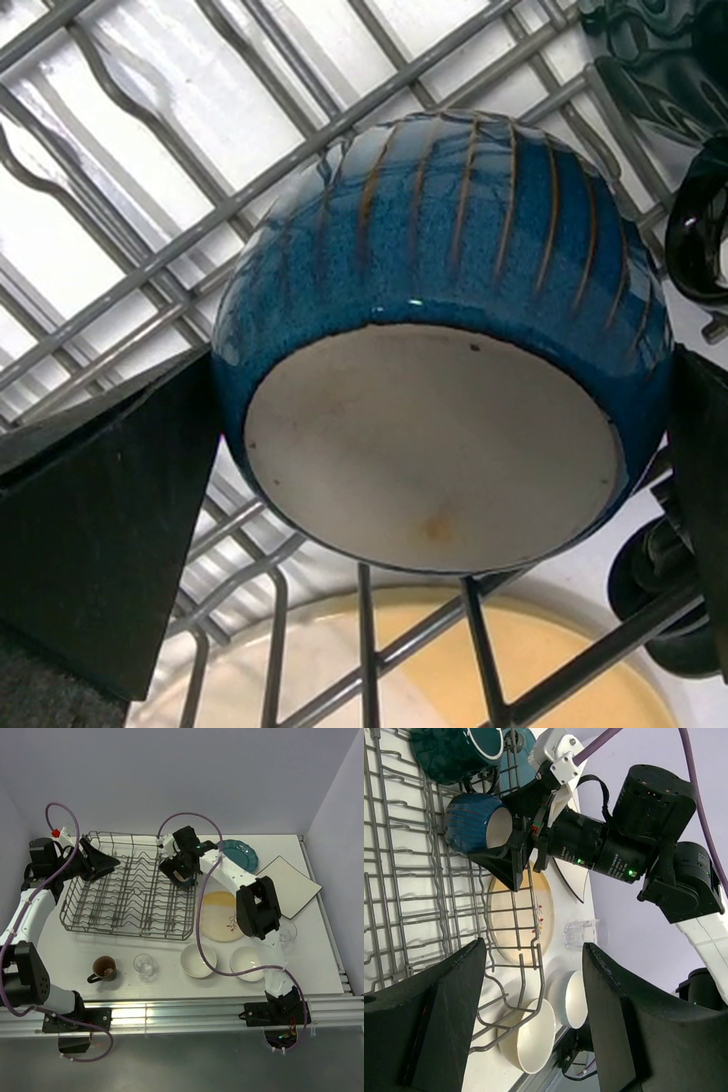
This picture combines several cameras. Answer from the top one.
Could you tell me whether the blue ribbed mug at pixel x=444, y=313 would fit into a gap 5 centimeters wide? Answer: No.
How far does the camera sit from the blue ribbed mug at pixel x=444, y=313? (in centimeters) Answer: About 10.6 centimeters.
